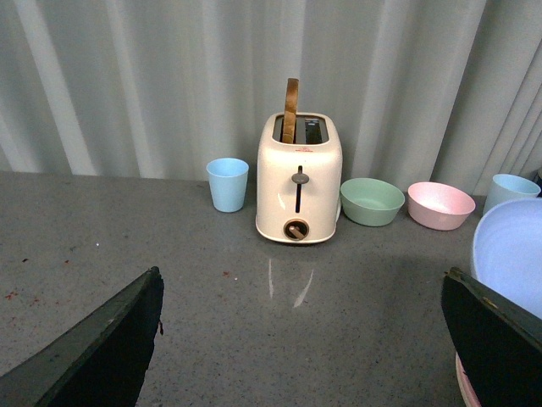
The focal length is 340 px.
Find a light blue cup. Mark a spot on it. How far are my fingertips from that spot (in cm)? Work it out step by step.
Where the fingertips would meet: at (300, 279), depth ~ 10.2 cm
Light blue cup: at (226, 199), depth ~ 62.6 cm
Forward = object depth - fingertip depth = 62.6 - 10.2 = 52.4 cm
Right of the fingertips ~ -9.0 cm
Down from the fingertips ~ -3.8 cm
Straight-line distance = sqrt(forward**2 + right**2 + down**2) = sqrt(52.4**2 + (-9.0)**2 + (-3.8)**2) = 53.3 cm
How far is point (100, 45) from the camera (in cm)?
62.7
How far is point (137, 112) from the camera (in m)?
0.66
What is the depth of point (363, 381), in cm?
36.4
